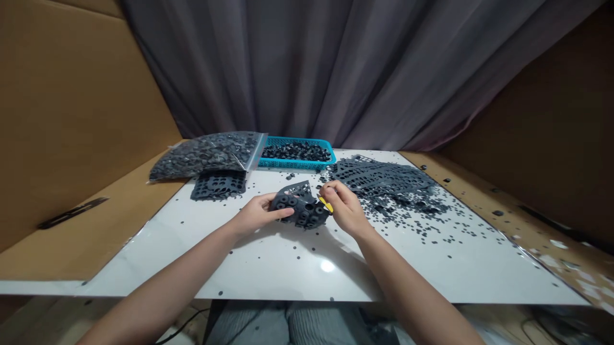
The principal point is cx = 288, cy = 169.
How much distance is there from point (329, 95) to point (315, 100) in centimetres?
4.6

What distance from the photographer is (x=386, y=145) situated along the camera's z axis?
2.198ft

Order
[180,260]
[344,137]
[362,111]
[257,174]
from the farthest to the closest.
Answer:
[344,137]
[362,111]
[257,174]
[180,260]

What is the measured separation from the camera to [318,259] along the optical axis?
279 mm

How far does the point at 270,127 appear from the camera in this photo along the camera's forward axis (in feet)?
2.021

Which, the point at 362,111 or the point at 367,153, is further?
the point at 367,153

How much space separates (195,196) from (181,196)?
0.049 metres

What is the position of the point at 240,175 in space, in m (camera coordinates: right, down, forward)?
(-0.141, 0.024, 0.441)

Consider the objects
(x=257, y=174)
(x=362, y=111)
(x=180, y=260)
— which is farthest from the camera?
(x=362, y=111)

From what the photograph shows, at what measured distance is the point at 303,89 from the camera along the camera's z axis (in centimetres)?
46.6

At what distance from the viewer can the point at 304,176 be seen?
48.7cm

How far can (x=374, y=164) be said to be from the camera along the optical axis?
0.558 metres

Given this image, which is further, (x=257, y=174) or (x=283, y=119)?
(x=283, y=119)

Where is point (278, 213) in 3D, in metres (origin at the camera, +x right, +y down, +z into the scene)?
(-0.016, 0.097, 0.249)

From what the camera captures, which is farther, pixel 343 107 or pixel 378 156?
pixel 378 156

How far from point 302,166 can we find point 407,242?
0.351 m

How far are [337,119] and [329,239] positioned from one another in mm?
506

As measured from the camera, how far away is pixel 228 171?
433 mm

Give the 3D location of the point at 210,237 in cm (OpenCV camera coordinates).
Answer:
(-12.0, 14.0, 23.1)

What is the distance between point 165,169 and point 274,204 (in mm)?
330

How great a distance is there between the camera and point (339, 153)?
64.1 centimetres

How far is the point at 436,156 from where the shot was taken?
26.06 inches

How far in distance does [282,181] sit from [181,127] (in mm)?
514
